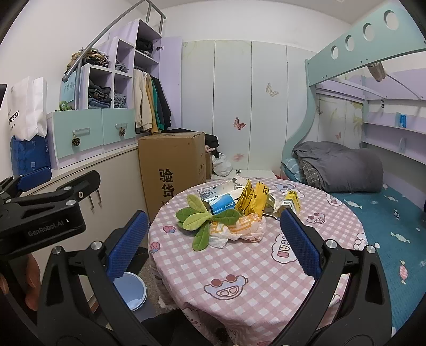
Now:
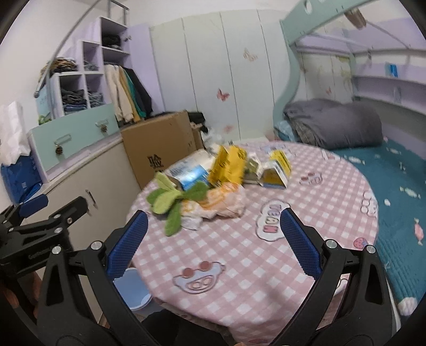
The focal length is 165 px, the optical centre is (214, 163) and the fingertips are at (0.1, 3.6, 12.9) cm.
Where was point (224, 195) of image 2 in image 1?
[251, 223]
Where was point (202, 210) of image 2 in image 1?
[229, 233]
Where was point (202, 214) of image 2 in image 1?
[229, 236]
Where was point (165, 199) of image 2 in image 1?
[196, 218]
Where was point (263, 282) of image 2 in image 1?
[278, 293]
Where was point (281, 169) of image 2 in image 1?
[294, 207]
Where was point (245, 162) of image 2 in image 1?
[267, 197]
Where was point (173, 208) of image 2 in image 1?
[202, 227]
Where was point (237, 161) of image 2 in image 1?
[261, 196]
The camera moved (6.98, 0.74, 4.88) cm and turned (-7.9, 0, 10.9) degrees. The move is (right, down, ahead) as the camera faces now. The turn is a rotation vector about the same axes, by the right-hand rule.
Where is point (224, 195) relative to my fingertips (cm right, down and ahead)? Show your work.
Match in image 1: (251, 223)
Lens distortion: too large to triangulate
Depth by eye ≈ 25.7 cm
Right of the camera = (x - centre x) · depth / focal length = (224 - 214) · 25.7 / 165 = 1.6 cm
Down from the camera = (y - centre y) · depth / focal length = (195 - 163) · 25.7 / 165 = 5.0 cm
From the fingertips = (right, down, depth) - fingertips = (1.6, 5.0, 25.7) - (0.1, 3.6, 12.9) = (1.5, 1.4, 12.8) cm
Is that point where the fingertips would close? no
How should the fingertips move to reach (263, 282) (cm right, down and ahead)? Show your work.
Match in image 1: (278, 293)
Lens distortion: too large to triangulate
Depth by eye ≈ 14.7 cm
Right of the camera ≈ 5.7 cm
Down from the camera ≈ 13.7 cm
From the fingertips = (right, down, depth) - fingertips = (5.7, 13.7, 14.7) - (0.1, 3.6, 12.9) = (5.6, 10.1, 1.8) cm
Is that point where the fingertips would close? no
